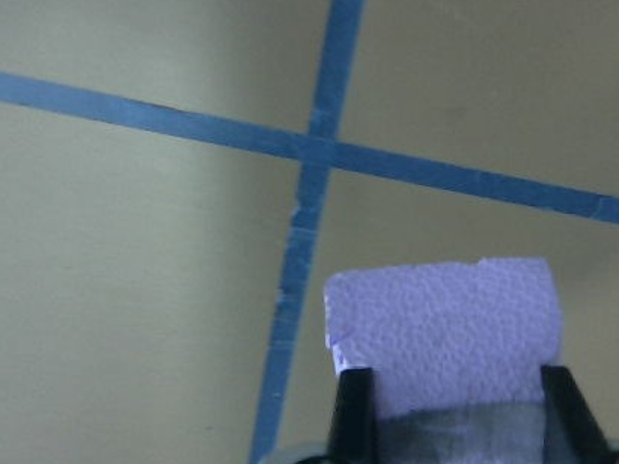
(1) Does the purple block near 452,335 measure wider than 10 cm across?
(A) No (B) Yes
Solution: (A) No
(2) Could you estimate how far the purple block near 452,335 is from the camera?
(A) 4 cm (B) 16 cm (C) 8 cm (D) 2 cm
Solution: (B) 16 cm
